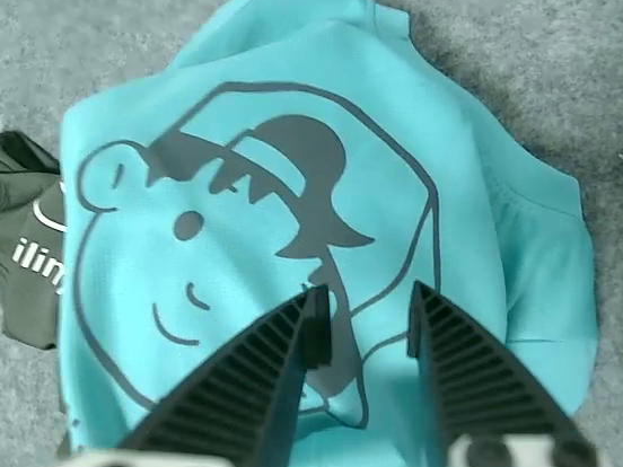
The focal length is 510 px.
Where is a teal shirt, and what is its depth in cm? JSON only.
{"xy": [299, 153], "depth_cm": 18.3}
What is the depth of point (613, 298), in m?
0.236
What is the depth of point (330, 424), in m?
0.176
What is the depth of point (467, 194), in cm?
19.2
